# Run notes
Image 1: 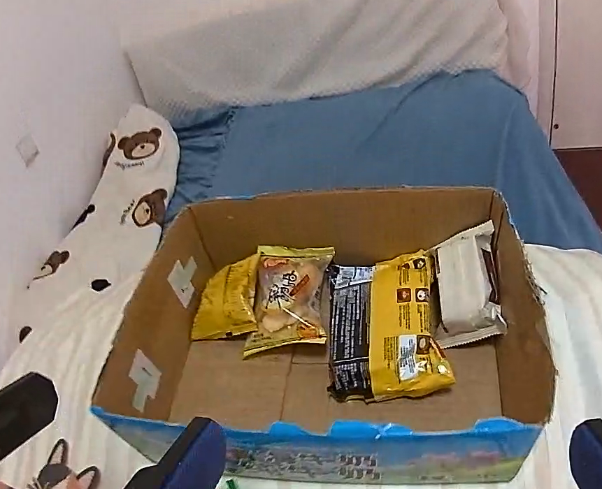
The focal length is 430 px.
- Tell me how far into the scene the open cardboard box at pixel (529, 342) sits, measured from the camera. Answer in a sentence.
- As far as I can tell, the open cardboard box at pixel (529, 342) is 29.7 cm from the camera.
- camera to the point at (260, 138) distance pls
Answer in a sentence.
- The distance between the lens and the point at (260, 138) is 145.9 cm.
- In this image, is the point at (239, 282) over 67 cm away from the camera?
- no
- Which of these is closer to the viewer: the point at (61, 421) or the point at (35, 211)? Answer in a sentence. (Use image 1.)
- Looking at the point at (61, 421) and the point at (35, 211), the camera sits closer to the point at (61, 421).
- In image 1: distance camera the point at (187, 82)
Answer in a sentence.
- In camera coordinates, the point at (187, 82) has a depth of 164.2 cm.
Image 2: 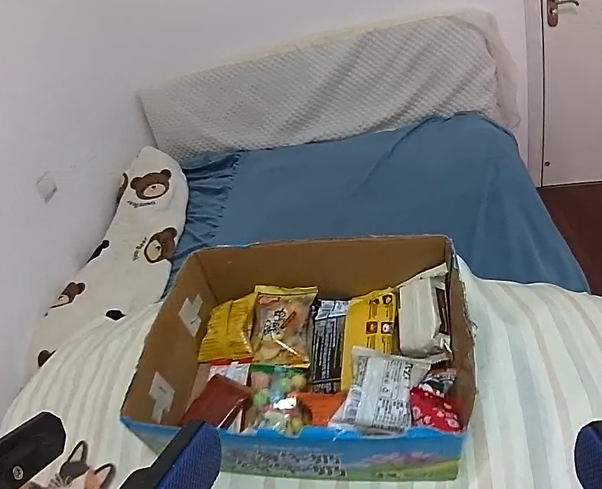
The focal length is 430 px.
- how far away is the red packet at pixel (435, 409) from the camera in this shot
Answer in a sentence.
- Measured from the camera, the red packet at pixel (435, 409) is 36.5 cm away.
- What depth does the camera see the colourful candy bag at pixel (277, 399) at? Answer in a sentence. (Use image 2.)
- The distance between the lens and the colourful candy bag at pixel (277, 399) is 45.2 cm.
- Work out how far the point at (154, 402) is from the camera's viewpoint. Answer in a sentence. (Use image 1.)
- The distance from the camera to the point at (154, 402) comes out to 38.3 cm.
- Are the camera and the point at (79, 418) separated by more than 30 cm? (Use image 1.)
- yes
